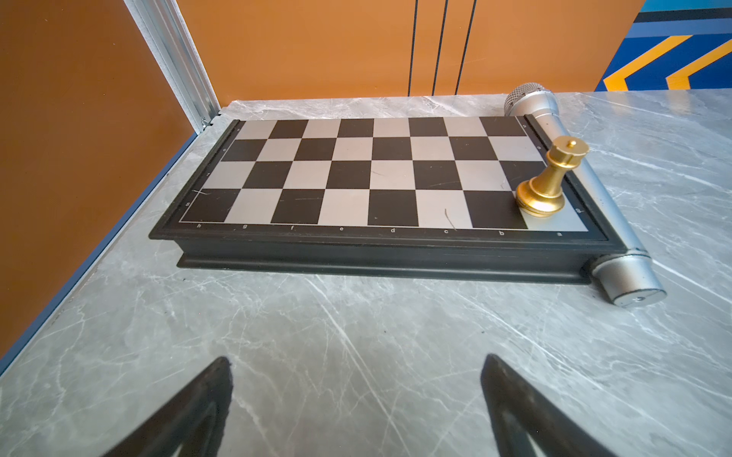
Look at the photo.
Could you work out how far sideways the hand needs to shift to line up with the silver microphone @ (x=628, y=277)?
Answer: 0.17 m right.
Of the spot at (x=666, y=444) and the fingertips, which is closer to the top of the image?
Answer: The fingertips.
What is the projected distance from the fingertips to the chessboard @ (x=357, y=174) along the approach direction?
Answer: About 0.15 m.
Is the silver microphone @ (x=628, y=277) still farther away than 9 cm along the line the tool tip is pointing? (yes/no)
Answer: No.
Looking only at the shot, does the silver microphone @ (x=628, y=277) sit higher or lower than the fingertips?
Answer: Higher.
